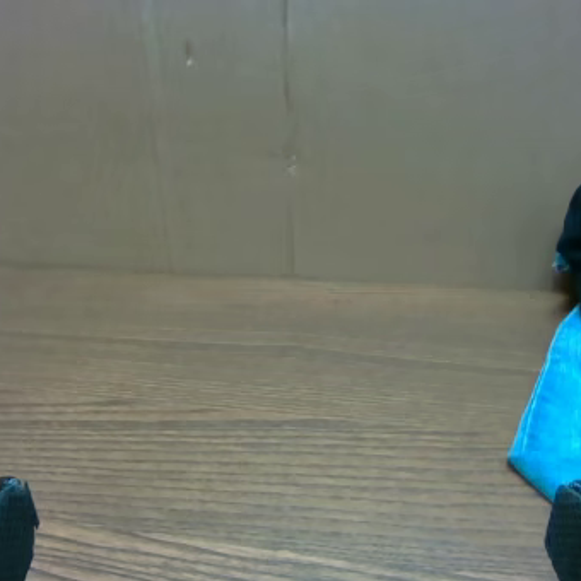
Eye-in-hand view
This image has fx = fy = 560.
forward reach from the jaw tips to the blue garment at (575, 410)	26 centimeters.
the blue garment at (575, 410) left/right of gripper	Right.
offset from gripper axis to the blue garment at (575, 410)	20 centimeters right; 16 centimeters down.
